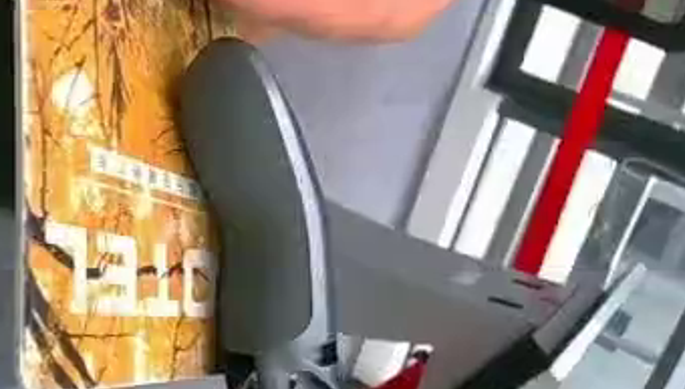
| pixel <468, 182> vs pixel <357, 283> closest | pixel <357, 283> |
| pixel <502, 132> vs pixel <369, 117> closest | pixel <369, 117> |
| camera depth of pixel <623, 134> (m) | 3.41 |
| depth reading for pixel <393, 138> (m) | 3.25 |
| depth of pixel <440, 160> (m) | 3.68 |
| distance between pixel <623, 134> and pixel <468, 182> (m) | 0.65 |
